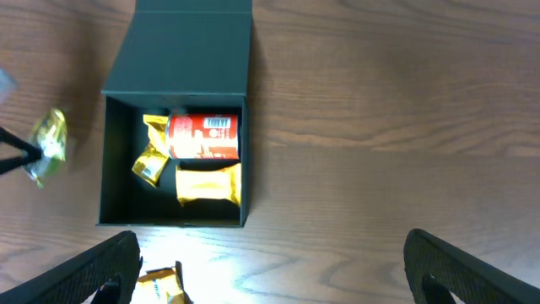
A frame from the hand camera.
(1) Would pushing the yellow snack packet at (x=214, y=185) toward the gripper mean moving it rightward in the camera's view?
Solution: Yes.
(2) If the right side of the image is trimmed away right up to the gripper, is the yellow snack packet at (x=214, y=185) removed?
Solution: No.
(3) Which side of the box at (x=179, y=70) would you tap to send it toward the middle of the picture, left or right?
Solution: Left.
